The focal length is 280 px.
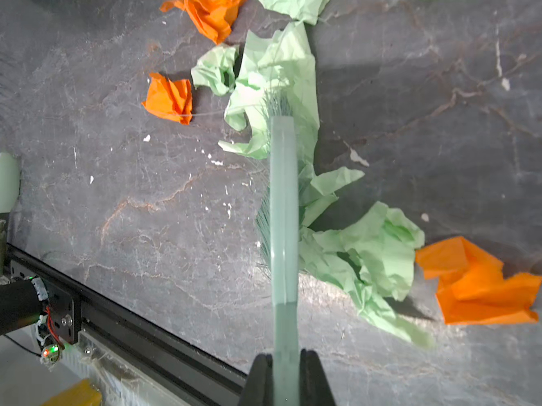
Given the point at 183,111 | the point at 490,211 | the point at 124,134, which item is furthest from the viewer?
the point at 124,134

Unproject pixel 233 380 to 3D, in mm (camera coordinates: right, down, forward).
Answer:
(-34, 155, 253)

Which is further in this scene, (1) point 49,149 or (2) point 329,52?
(1) point 49,149

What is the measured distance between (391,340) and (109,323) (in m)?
0.339

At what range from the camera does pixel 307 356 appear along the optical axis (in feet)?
0.280

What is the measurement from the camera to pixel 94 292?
14.57 inches

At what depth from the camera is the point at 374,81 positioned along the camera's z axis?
0.578 feet

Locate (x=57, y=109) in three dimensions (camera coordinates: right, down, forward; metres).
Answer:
(-0.286, -0.118, 0.389)

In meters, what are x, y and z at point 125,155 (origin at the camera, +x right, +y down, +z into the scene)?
(-0.162, -0.050, 0.318)

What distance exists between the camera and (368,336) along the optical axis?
18.7cm

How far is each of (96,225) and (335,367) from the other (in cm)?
32.1

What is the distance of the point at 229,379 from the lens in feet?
0.842

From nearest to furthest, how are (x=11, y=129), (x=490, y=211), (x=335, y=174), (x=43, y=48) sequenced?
(x=490, y=211)
(x=335, y=174)
(x=43, y=48)
(x=11, y=129)

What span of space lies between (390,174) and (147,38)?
26.7cm

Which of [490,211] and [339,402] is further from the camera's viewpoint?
[339,402]

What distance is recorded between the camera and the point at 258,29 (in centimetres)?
22.0

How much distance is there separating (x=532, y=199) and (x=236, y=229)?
0.200m

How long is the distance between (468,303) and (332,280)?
0.079 meters

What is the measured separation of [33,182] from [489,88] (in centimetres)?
56.8

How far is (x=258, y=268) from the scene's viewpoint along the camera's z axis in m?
0.232

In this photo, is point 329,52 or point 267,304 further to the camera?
point 267,304

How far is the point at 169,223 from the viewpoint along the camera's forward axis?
11.30 inches

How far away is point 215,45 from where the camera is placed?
237 millimetres
